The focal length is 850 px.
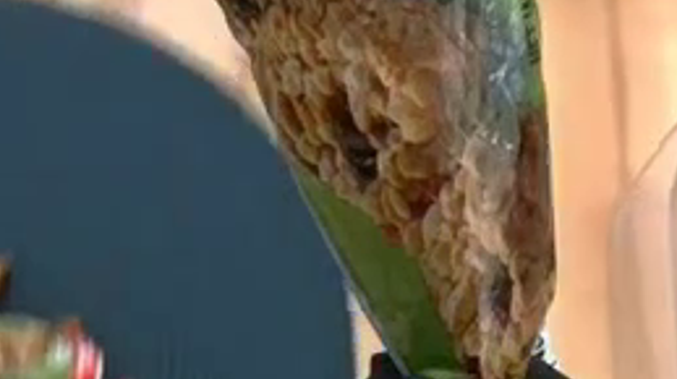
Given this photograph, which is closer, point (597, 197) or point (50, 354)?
point (50, 354)

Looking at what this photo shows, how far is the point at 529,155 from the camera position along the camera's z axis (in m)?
0.084

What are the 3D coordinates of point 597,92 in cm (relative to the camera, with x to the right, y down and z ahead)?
(14.7, -5.5, 48.0)

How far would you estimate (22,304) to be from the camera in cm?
38.0

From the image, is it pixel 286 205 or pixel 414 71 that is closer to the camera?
pixel 414 71

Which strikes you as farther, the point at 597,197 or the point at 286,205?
the point at 597,197

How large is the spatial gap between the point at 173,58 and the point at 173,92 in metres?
0.020

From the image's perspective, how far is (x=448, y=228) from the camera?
0.082m

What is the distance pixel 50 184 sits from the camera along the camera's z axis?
40.7cm

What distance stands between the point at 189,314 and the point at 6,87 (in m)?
0.144

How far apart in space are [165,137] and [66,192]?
0.176 ft

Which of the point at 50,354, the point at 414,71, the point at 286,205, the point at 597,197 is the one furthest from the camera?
the point at 597,197

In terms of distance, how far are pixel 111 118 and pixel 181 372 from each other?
131 mm

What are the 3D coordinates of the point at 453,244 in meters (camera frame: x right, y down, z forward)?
(0.011, 0.005, 0.082)

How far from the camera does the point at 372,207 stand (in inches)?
3.29

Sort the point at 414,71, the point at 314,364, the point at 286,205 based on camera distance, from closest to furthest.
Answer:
the point at 414,71 < the point at 314,364 < the point at 286,205

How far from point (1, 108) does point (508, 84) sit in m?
0.382

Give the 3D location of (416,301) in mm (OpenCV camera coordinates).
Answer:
(8, 11, 85)

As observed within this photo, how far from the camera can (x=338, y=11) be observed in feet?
0.266

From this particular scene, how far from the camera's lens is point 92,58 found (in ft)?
1.442

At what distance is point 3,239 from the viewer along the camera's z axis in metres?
0.392

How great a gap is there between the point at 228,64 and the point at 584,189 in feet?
0.653

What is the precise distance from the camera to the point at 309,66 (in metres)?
0.083
